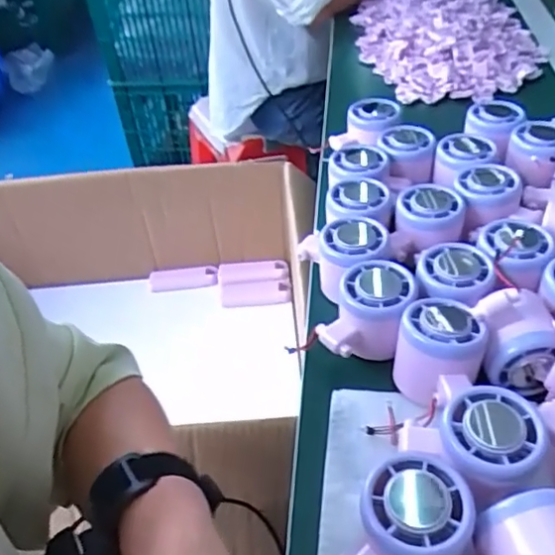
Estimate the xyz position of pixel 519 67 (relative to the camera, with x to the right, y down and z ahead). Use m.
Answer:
(0.301, -0.261, 0.733)

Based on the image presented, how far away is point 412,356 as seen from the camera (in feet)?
1.26

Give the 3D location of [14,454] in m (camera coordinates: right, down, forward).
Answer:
(-0.120, 0.081, 0.270)

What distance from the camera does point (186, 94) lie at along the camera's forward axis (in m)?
1.73

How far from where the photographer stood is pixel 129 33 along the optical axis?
1.75 meters

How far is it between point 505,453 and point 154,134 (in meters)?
1.80

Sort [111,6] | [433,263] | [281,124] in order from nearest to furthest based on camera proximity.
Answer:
[433,263] → [281,124] → [111,6]

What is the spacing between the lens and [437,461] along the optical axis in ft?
1.02

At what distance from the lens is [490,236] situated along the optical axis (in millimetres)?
447

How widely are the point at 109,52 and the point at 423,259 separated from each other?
1.67m

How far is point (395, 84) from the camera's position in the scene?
791mm

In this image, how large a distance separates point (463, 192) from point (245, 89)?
29.97 inches

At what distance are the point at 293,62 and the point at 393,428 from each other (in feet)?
2.86

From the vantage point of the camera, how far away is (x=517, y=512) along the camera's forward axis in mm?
289

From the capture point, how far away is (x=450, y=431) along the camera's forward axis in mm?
329

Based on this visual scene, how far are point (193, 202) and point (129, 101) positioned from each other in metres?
1.11

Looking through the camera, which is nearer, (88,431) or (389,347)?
(88,431)

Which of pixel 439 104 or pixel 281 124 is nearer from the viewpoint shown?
pixel 439 104

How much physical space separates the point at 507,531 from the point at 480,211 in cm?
27.1

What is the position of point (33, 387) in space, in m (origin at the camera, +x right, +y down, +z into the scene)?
(-0.119, 0.054, 0.288)

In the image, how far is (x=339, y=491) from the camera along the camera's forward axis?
0.36 m

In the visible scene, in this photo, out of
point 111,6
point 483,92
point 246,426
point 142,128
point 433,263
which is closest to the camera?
point 433,263

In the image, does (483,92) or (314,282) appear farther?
(483,92)
